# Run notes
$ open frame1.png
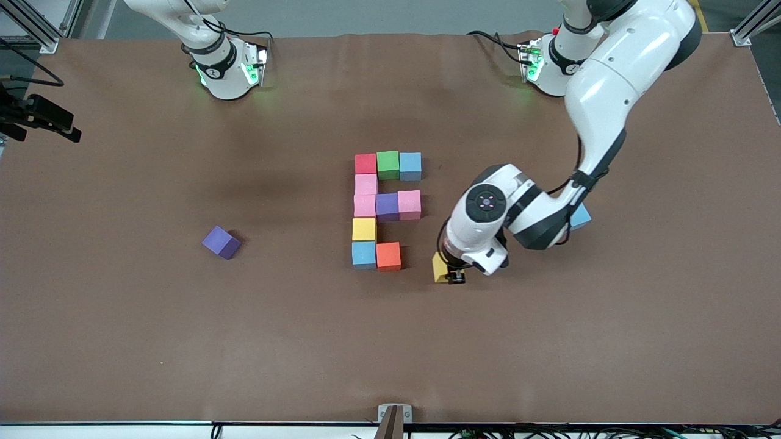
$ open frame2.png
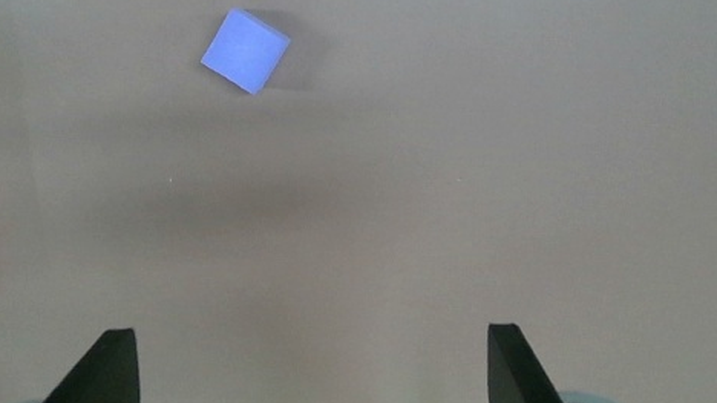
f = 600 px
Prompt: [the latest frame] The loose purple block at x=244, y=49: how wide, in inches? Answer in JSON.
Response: {"value_in": 2.5}

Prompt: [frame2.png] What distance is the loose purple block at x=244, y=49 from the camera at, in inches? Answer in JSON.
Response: {"value_in": 22.0}

